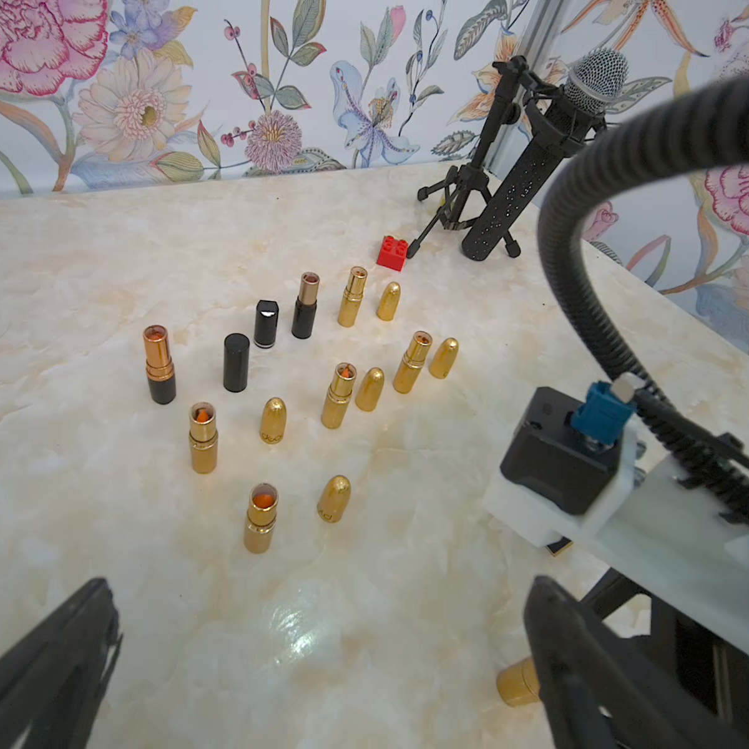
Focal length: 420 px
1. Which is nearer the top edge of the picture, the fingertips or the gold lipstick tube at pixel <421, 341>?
The gold lipstick tube at pixel <421, 341>
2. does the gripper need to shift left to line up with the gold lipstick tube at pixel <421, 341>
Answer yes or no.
No
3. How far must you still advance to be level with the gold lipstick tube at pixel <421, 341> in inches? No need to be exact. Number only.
11
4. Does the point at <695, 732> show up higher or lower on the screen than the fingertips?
Lower
